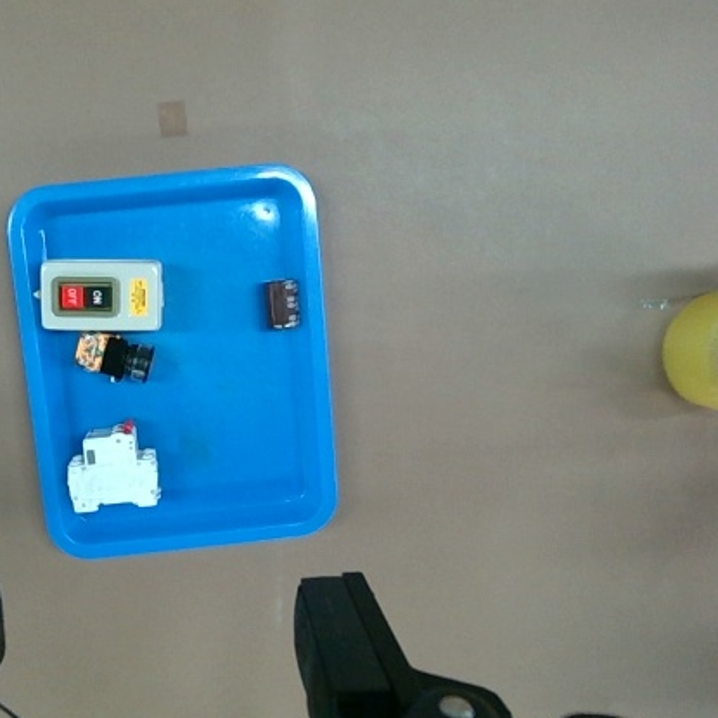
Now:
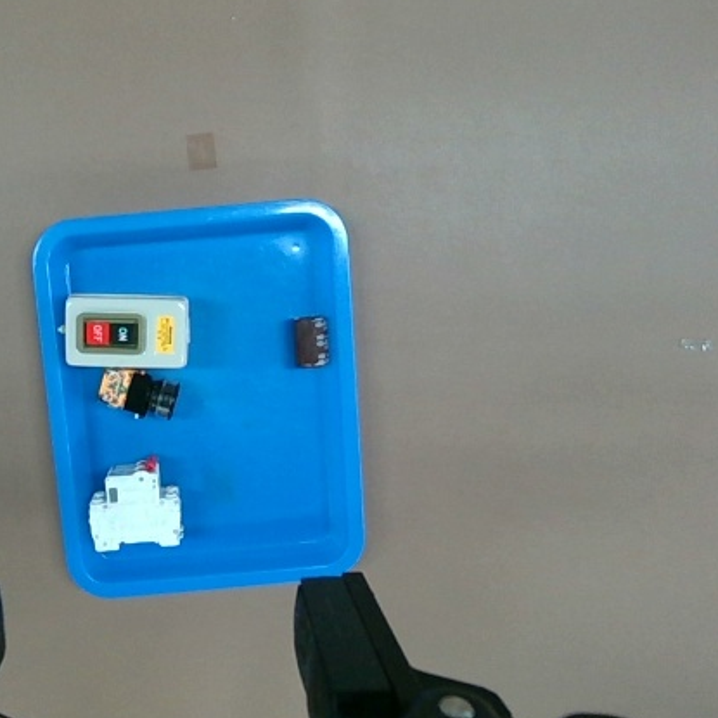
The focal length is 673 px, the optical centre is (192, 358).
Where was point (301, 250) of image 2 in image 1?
[272, 215]
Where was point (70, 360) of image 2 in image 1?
[45, 324]
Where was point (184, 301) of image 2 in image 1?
[157, 265]
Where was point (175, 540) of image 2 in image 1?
[153, 500]
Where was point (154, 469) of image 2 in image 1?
[131, 431]
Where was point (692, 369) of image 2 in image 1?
[651, 327]
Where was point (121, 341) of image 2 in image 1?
[96, 304]
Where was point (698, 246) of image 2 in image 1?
[654, 207]
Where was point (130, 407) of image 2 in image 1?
[106, 370]
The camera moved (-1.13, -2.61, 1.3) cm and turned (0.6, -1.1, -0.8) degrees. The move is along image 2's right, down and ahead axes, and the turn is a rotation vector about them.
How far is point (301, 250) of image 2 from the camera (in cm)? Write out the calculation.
Same point in image 1: (272, 215)
Lens distortion: small
With the camera's turn undone = (272, 215) rotated by (-0.6, 1.1, 0.8) degrees = (287, 223)
Disparity in y = 223 − 250 = -27 px
Pixels from centre = 223 − 358 = -135 px
Depth = (focal length × move down − pixels from centre × move ahead) / disparity = (673 × (-2.61) − (-135) × 1.3) / (-27) = (-1756.53 − (-175.5)) / (-27) = -1581.03 / (-27) = 58.6 cm
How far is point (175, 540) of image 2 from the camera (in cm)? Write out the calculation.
Same point in image 1: (153, 500)
Lens distortion: small
With the camera's turn undone = (153, 500) rotated by (-0.6, 1.1, 0.8) degrees = (164, 507)
Disparity in y = 507 − 540 = -33 px
Pixels from centre = 507 − 358 = 149 px
Depth = (focal length × move down − pixels from centre × move ahead) / disparity = (673 × (-2.61) − 149 × 1.3) / (-33) = (-1756.53 − 193.7) / (-33) = -1950.23 / (-33) = 59.1 cm
